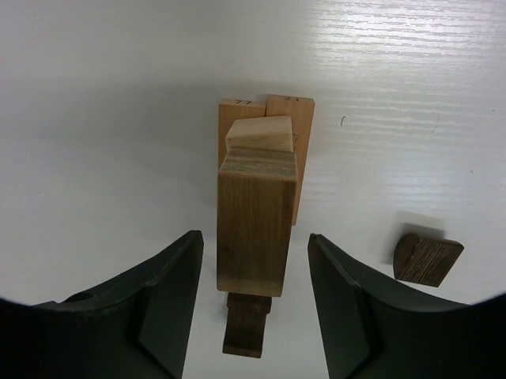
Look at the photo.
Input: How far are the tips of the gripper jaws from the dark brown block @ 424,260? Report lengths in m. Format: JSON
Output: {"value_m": 0.116}
